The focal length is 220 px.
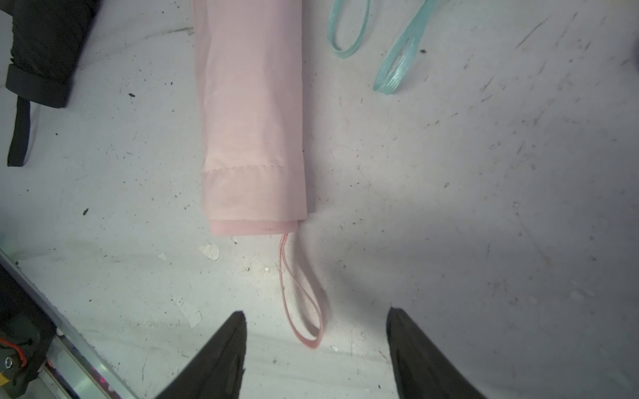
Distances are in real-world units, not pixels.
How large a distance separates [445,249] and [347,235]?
5.6 centimetres

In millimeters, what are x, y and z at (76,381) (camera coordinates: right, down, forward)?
(-217, 156, 202)

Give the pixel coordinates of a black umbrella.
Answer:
(42, 51)

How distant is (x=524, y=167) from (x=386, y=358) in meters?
0.13

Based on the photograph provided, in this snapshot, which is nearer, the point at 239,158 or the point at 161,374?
the point at 239,158

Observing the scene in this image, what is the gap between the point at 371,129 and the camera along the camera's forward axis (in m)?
0.14

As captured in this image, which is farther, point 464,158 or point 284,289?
point 284,289

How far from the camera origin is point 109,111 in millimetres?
210

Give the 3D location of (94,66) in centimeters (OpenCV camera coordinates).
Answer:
(-22.0, -12.1, 22.1)

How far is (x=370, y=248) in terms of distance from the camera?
0.455 feet

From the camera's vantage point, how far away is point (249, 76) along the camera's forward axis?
130 millimetres

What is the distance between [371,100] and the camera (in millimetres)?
145

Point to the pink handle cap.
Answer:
[254,227]

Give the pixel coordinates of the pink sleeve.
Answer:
[251, 114]

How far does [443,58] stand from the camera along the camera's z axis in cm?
13.6

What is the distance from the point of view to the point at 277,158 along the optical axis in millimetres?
130

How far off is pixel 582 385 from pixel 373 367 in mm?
99

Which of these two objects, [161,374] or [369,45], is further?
[161,374]

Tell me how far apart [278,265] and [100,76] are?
24.8cm

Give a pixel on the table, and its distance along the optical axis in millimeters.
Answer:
(484, 207), 125 millimeters

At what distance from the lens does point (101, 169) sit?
207 mm
